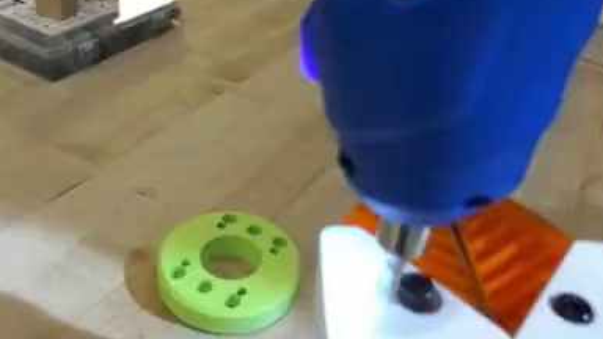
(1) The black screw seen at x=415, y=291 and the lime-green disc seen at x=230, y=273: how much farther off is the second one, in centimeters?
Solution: 27 centimetres
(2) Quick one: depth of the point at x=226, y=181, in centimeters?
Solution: 44 centimetres
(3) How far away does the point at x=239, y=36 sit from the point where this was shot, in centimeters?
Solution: 65 centimetres
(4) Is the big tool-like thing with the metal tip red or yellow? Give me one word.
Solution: Blue
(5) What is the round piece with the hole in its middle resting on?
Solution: It is resting on the wooden surface.
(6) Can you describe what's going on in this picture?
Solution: A blue tool-like device with a metal tip hangs over a light wooden surface, with white and orange parts close to it. A bright green ring with several holes lies on the wood. Part of a dark, boxy object shows in the top left corner.
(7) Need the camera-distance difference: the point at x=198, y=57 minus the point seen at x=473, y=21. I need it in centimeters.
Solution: 53 centimetres
